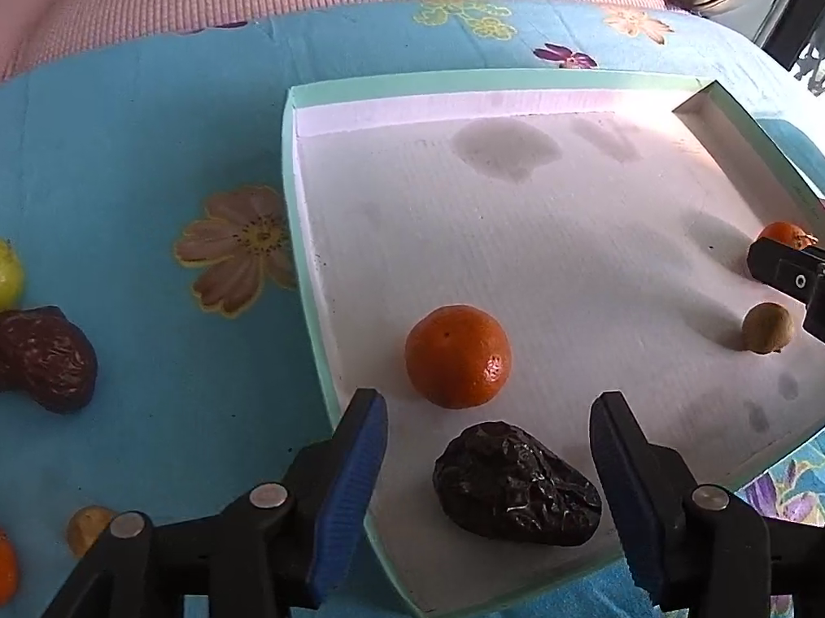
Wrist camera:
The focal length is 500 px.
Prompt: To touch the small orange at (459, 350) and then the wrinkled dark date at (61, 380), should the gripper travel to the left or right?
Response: Left.

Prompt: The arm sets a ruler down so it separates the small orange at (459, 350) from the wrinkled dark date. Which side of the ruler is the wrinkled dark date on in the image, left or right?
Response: Left.

